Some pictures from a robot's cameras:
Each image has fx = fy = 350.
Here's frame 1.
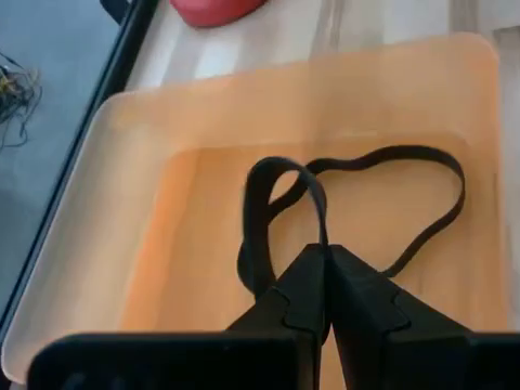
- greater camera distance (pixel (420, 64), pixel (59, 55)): Pixel (59, 55)
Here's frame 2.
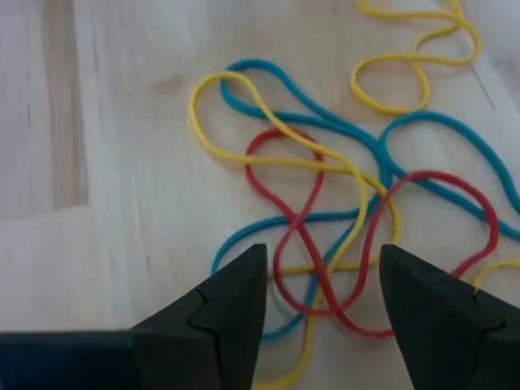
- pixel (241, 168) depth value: 4.8 in
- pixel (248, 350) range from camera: 3.2 in
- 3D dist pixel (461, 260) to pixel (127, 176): 4.5 in
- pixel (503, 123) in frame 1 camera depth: 7.4 in
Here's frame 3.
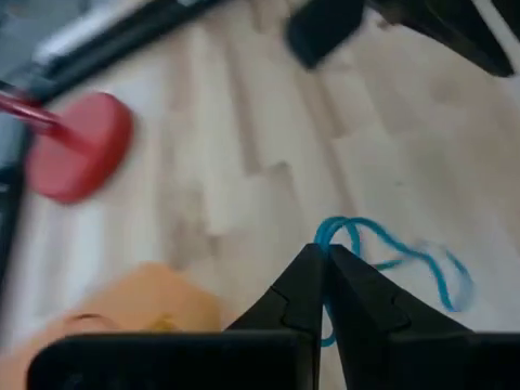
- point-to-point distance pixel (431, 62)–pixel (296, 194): 6.2 in
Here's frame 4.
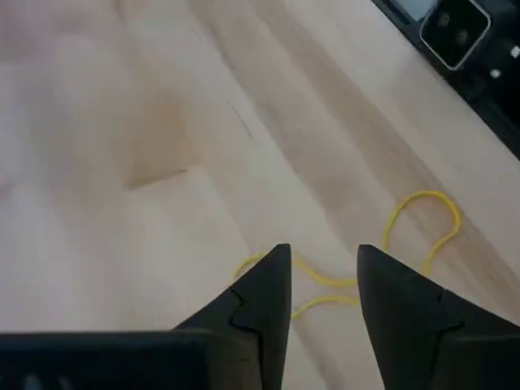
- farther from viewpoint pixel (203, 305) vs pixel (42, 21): Pixel (42, 21)
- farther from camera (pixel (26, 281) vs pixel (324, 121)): Pixel (324, 121)
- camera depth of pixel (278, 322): 2.9 in
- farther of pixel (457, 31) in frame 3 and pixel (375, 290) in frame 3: Pixel (457, 31) in frame 3
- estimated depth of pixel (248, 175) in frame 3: 12.7 in
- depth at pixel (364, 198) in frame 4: 7.8 in
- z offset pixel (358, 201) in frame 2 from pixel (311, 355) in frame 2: 0.8 in
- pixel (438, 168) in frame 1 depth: 7.7 in
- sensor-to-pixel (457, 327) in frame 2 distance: 2.4 in
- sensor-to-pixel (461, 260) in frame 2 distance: 4.4 in
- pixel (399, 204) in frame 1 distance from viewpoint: 7.8 in
